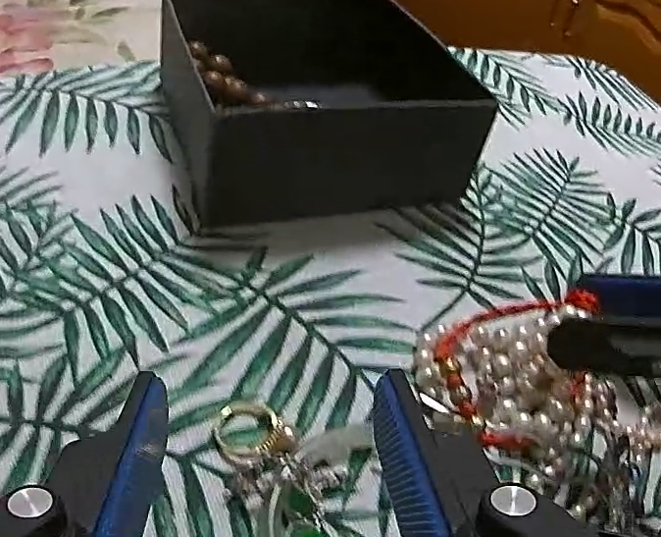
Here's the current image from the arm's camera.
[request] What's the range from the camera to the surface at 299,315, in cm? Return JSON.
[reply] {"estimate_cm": 22.2}
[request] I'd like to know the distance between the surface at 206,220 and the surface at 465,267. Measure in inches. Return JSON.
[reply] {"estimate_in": 4.4}
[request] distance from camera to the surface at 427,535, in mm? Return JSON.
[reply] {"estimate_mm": 82}
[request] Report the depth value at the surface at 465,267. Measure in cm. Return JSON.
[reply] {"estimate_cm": 25.7}
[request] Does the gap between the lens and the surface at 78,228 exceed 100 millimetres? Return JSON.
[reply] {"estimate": true}
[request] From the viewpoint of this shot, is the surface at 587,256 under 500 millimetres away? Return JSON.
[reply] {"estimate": true}
